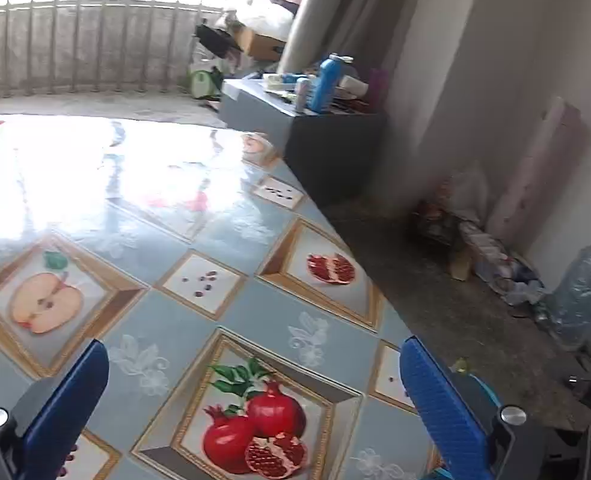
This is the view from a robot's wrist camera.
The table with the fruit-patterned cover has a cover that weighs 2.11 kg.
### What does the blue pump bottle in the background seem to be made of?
The blue pump bottle seems to be made of plastic.

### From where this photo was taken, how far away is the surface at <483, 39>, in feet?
3.8 feet

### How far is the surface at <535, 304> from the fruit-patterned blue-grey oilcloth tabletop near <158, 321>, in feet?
5.0 feet

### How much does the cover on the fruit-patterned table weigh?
The table's cover weighs 2.11 kg.

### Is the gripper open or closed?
It is open.

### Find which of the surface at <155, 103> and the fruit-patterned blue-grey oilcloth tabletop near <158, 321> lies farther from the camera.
the surface at <155, 103>

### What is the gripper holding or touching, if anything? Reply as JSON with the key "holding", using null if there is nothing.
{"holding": null}

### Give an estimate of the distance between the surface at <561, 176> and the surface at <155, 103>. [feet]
7.2 feet

